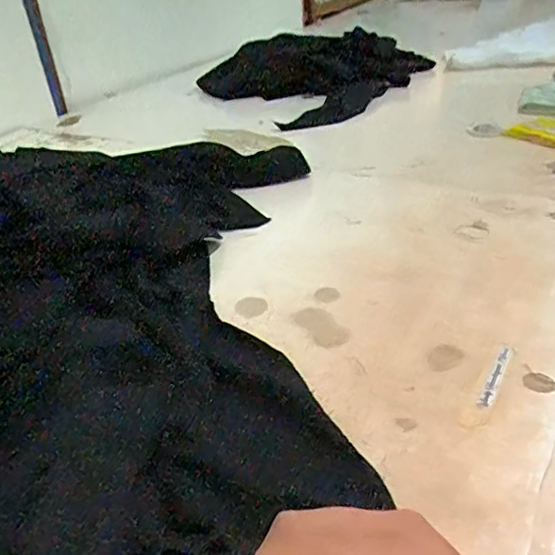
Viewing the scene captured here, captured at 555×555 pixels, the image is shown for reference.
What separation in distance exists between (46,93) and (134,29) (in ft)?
0.854

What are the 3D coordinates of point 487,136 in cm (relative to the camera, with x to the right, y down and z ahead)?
(34.4, -23.1, 92.2)

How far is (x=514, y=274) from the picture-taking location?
62.9 centimetres

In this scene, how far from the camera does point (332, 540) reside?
0.581 ft

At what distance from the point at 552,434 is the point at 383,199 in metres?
0.437

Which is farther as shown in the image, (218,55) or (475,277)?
(218,55)

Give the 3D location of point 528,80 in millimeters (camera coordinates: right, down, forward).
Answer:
(572, -449, 1286)

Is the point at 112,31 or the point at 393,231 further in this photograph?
the point at 112,31

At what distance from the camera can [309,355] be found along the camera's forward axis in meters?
0.541

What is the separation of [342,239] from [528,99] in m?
0.599

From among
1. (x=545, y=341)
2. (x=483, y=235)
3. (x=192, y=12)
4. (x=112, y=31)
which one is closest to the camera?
(x=545, y=341)

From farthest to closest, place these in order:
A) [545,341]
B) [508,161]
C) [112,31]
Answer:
[112,31]
[508,161]
[545,341]

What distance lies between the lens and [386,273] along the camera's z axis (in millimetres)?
672

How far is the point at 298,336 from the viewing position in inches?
22.25

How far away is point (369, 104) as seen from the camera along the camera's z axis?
1.261m

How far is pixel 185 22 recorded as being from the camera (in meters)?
1.253

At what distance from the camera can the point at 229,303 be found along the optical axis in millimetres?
614

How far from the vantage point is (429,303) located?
23.46 inches

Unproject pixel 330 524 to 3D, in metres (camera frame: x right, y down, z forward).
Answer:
(0.018, 0.081, 0.185)

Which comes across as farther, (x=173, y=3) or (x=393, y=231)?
(x=173, y=3)

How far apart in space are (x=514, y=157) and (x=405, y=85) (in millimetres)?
497

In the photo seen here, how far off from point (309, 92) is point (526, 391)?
100.1 cm

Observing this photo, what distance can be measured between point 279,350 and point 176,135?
1.017 meters
